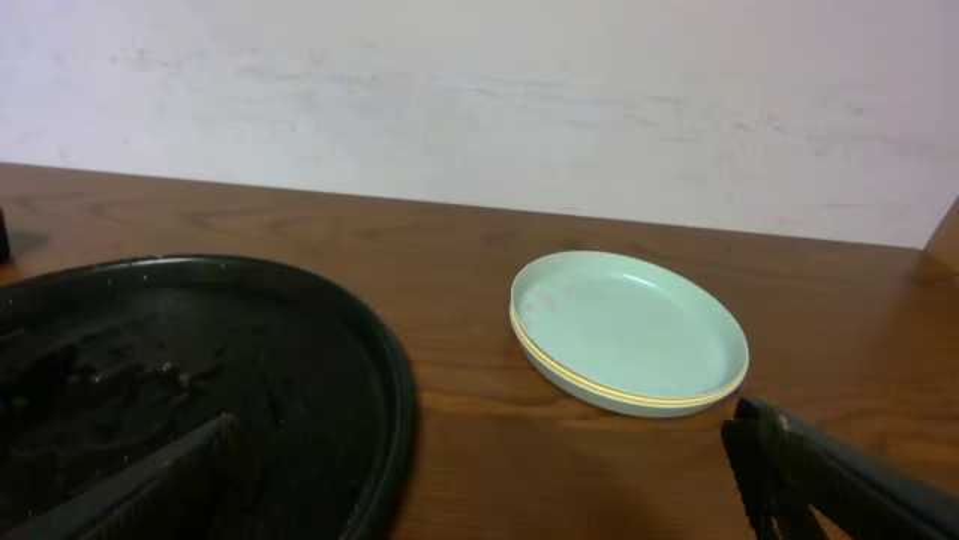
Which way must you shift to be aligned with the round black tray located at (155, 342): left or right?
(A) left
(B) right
A
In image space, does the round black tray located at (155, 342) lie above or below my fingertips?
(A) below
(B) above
B
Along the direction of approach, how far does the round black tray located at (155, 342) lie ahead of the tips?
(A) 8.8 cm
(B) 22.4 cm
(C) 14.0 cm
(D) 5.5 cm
B
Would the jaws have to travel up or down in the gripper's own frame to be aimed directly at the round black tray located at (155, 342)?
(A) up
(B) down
B
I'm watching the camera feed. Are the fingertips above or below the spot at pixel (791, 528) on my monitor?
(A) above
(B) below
A
